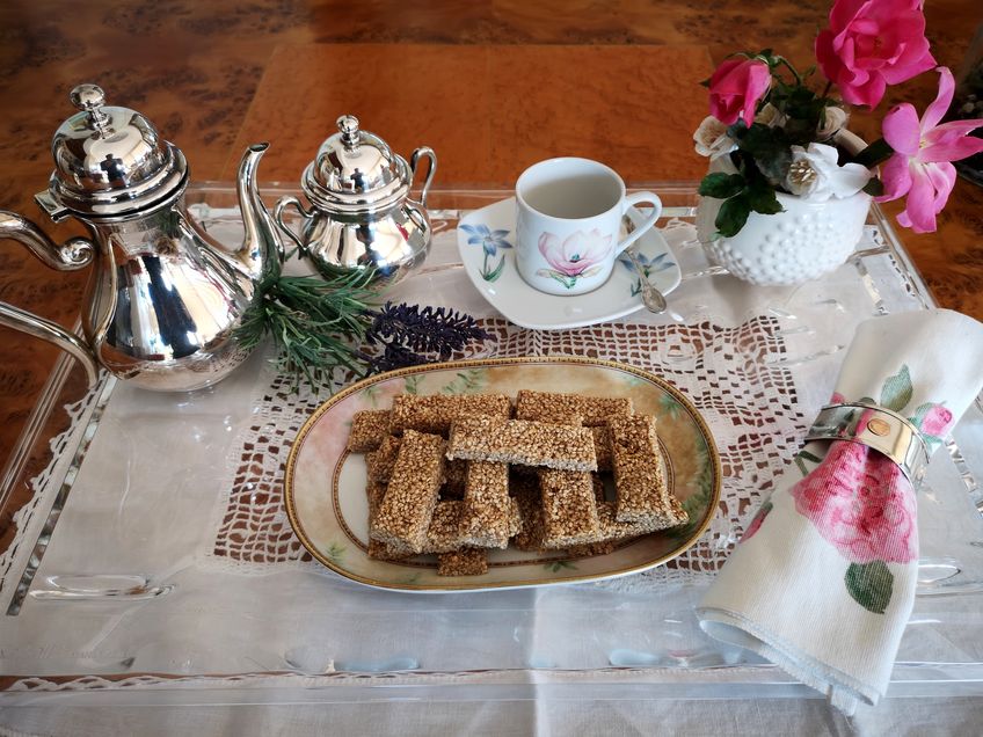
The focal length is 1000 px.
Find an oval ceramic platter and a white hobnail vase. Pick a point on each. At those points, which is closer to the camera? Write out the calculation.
Oval ceramic platter: pixel (347, 501), depth ≈ 53.6 cm
White hobnail vase: pixel (787, 233), depth ≈ 59.6 cm
Depths: 53.6 < 59.6
Closer: oval ceramic platter
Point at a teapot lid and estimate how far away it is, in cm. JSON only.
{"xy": [109, 160], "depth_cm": 50.9}
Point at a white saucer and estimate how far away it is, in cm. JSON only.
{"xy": [553, 308], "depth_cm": 63.6}
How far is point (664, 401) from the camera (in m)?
0.564
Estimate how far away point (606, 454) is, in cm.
53.2
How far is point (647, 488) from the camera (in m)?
0.505
